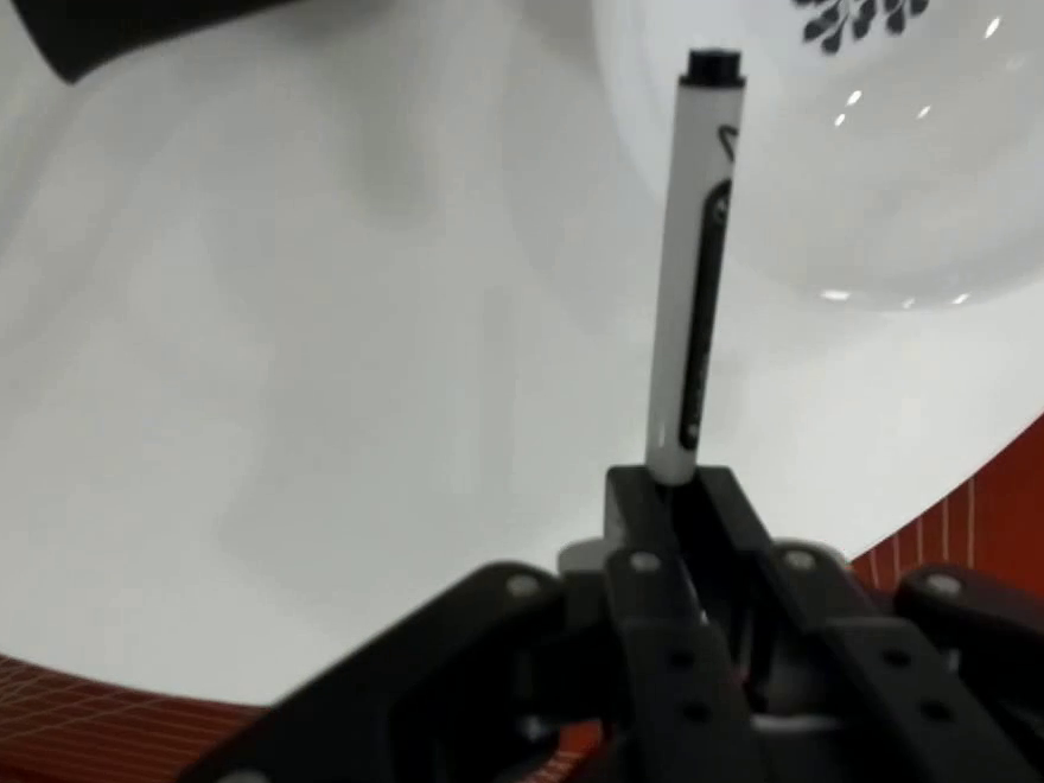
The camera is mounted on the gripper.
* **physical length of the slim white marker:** 0.075 meters
